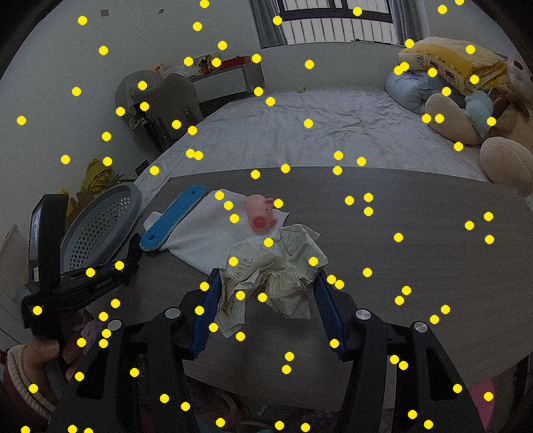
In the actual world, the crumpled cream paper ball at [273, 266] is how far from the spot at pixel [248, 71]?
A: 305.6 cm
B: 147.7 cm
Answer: B
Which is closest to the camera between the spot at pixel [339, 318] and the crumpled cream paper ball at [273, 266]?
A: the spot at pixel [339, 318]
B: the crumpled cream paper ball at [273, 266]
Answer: A
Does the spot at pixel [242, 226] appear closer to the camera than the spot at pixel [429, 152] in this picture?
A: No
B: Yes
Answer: B
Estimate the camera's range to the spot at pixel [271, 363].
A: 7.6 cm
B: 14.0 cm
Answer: B
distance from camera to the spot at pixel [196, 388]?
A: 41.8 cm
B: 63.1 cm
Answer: A
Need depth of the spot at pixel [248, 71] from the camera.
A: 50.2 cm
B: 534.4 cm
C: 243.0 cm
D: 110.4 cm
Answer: D
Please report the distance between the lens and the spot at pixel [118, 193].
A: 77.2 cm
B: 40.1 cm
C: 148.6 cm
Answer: B
